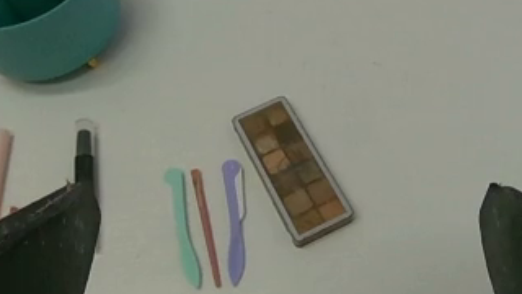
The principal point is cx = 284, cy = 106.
Using the camera axes x right, y down, z forward, what are the x, y, z coordinates of the palette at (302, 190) in cm? [1.4, 6.7, 51.8]
